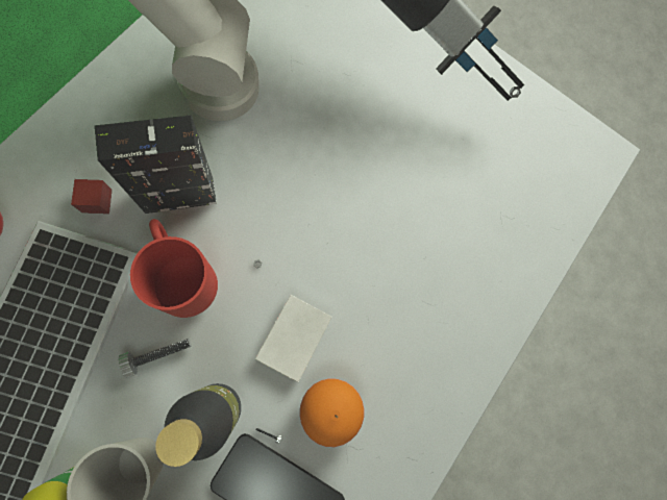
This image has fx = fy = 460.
depth at the bottle at pixel column 198, row 425 = 35.8 centimeters
Distance (the bottle at pixel column 198, row 425, the box at pixel column 294, row 338) = 21.6 centimeters
the cube at pixel column 91, row 196 to the cup at pixel column 116, row 472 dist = 32.3 centimeters
viewer distance to the cup at pixel column 116, row 472 = 51.6 centimeters
farther from camera (the box at pixel column 294, row 338 vs the point at column 187, row 400) = The box at pixel column 294, row 338
camera-to-cube at pixel column 91, row 196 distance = 56.2 centimeters
the point at column 357, row 363 vs the point at column 120, row 163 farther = The point at column 357, row 363
the point at column 164, row 240 vs the point at column 176, row 274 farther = The point at column 176, row 274
